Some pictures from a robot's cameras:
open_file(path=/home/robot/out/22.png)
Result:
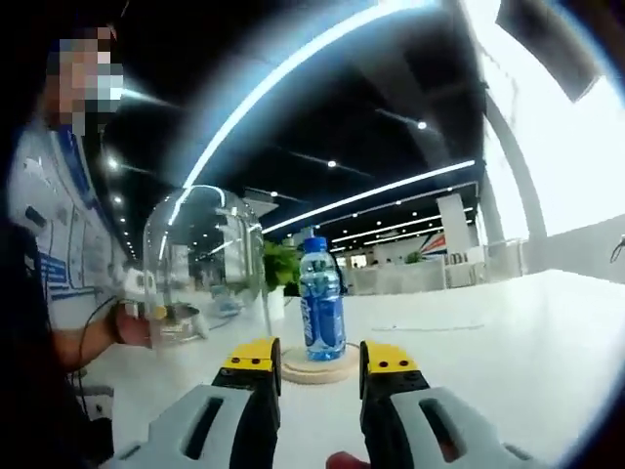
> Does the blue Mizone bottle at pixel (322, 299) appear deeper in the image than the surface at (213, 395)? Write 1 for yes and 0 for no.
1
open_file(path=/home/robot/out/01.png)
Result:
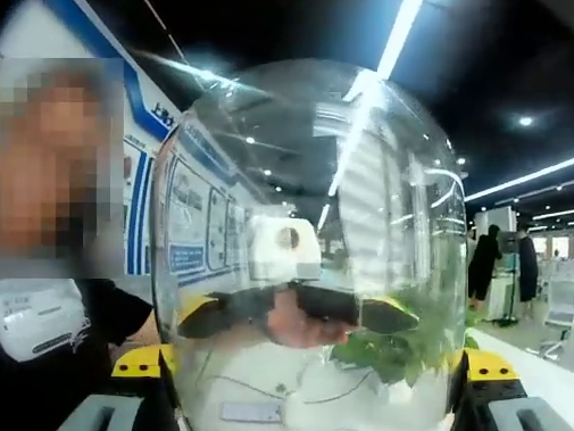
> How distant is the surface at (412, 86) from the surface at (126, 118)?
Measured in 3D, the distance from the surface at (126, 118) to the surface at (412, 86) is 2747 mm.
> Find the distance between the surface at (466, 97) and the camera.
In camera coordinates, the surface at (466, 97) has a depth of 1845 mm.
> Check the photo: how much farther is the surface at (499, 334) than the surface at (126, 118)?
The distance from the camera to the surface at (499, 334) exceeds that to the surface at (126, 118) by 420 mm.
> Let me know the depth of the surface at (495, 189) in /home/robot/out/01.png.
The z-distance from the camera to the surface at (495, 189) in /home/robot/out/01.png is 3286 mm.
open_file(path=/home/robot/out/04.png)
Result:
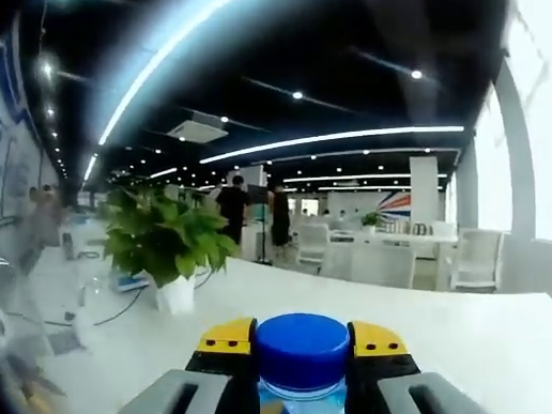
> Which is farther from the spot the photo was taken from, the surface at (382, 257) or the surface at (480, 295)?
Between the surface at (480, 295) and the surface at (382, 257), the one that lies farther from the camera is the surface at (382, 257).
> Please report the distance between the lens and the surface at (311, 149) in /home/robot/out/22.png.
The surface at (311, 149) in /home/robot/out/22.png appears at a camera distance of 3064 mm.
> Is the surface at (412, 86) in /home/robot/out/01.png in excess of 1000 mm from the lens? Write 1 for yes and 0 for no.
1
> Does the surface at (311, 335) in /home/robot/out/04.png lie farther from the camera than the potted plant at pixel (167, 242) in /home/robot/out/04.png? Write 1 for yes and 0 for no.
0
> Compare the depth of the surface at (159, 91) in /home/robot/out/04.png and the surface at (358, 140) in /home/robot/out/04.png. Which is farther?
Ranking the surface at (159, 91) in /home/robot/out/04.png and the surface at (358, 140) in /home/robot/out/04.png by depth, the farther comes out as the surface at (358, 140) in /home/robot/out/04.png.
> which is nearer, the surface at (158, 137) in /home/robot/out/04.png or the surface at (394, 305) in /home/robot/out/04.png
Of the surface at (158, 137) in /home/robot/out/04.png and the surface at (394, 305) in /home/robot/out/04.png, the one in front from the camera's view is the surface at (394, 305) in /home/robot/out/04.png.
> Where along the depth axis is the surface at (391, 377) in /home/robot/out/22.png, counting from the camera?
Looking through the camera, the surface at (391, 377) in /home/robot/out/22.png is about 65 mm away.
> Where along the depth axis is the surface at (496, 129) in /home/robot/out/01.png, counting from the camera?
The distance between the camera and the surface at (496, 129) in /home/robot/out/01.png comes out to 2026 mm.
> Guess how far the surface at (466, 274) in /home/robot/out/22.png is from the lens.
The surface at (466, 274) in /home/robot/out/22.png sits 2425 mm from the camera.
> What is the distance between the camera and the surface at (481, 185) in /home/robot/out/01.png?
The depth of the surface at (481, 185) in /home/robot/out/01.png is 3363 mm.
